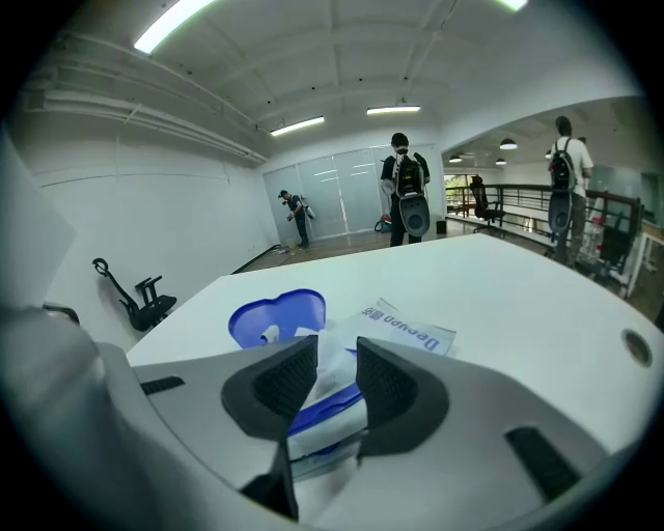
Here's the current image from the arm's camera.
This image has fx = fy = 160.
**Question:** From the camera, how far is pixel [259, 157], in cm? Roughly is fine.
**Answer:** 348

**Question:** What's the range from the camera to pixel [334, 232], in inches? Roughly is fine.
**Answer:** 185

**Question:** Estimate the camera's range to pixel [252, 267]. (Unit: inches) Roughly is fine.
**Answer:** 131

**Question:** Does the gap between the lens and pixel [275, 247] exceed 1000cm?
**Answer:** No.

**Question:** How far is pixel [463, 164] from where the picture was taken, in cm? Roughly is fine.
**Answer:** 413

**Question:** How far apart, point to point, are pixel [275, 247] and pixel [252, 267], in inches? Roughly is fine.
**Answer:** 63

